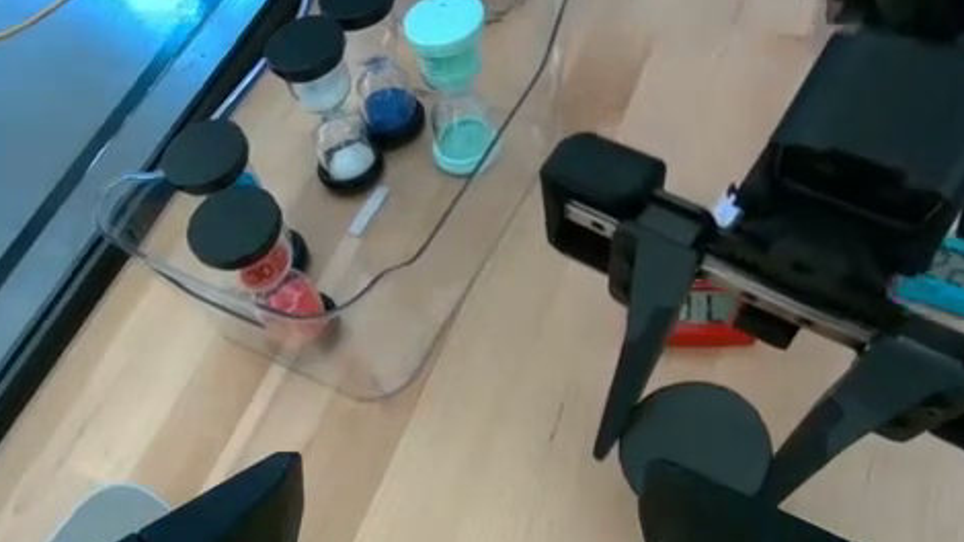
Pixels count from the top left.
right of the claw: the red clock at 702,331?
a: No
b: Yes
b
how far forward along the approach axis is the red clock at 702,331 relative to the finger tips
a: 23cm
b: 42cm
a
